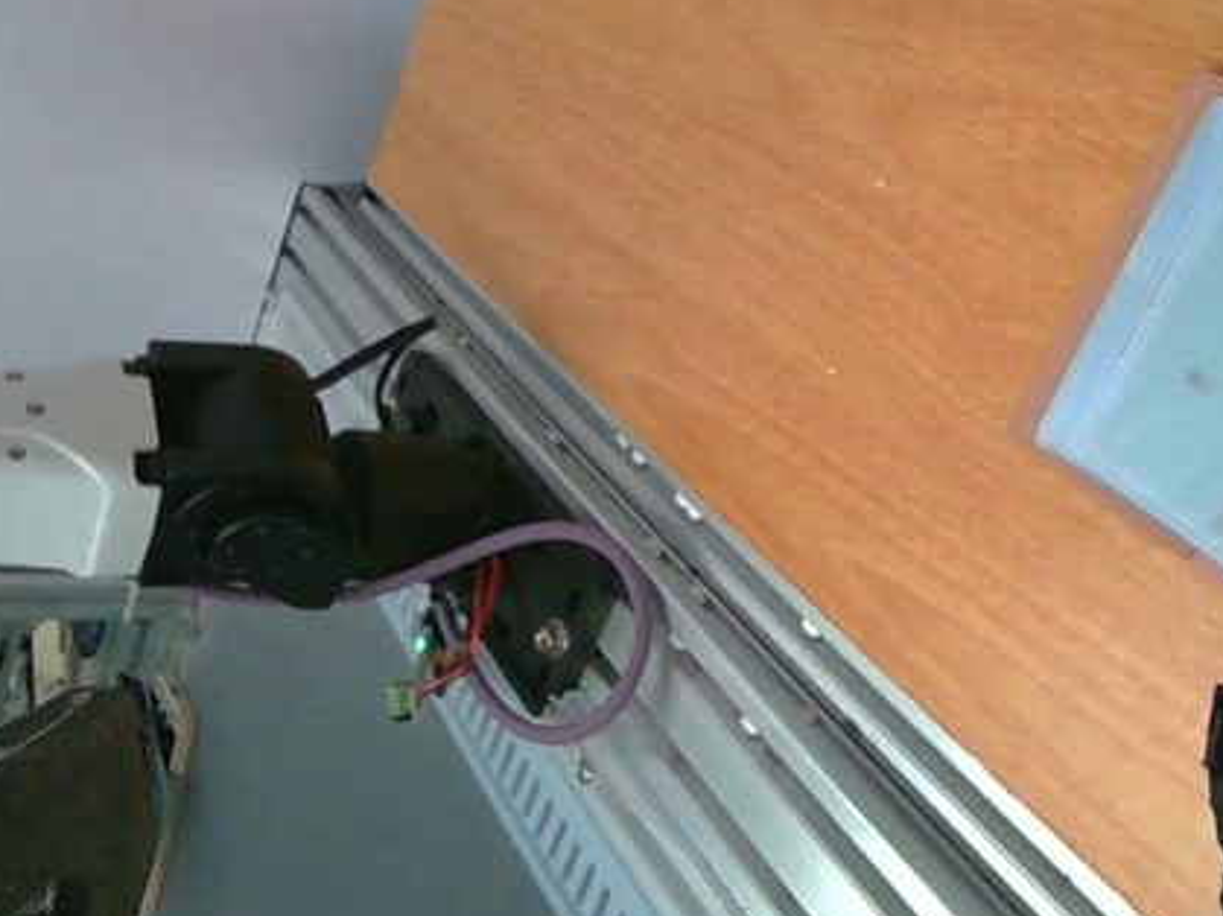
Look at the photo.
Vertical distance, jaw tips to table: 20.4 cm.
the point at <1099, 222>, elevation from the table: 0.0 cm.
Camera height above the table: 27.0 cm.
